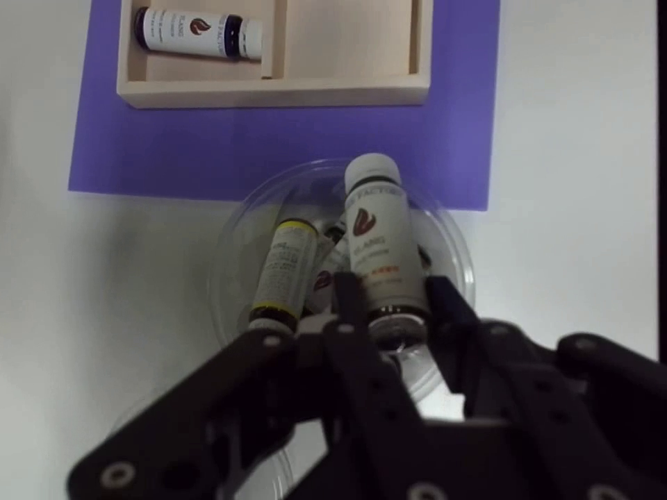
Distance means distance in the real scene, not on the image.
The vector from pixel (x=275, y=50) to pixel (x=418, y=95) has a length of 8.7 centimeters.
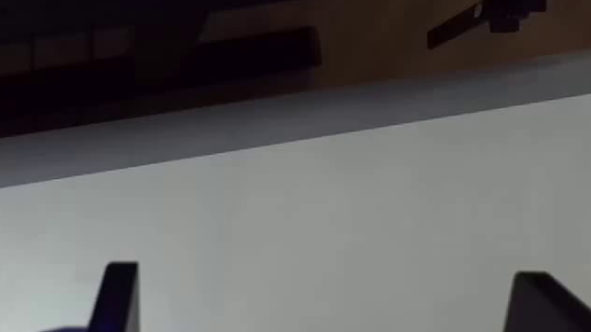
The vector from pixel (x=262, y=214) to pixel (x=17, y=161) has a length of 17.9 centimeters.
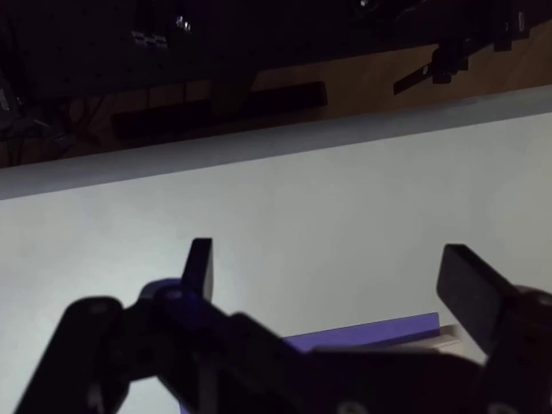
The vector from pixel (x=351, y=96) to pixel (x=104, y=271) has a length of 101.8 centimeters.
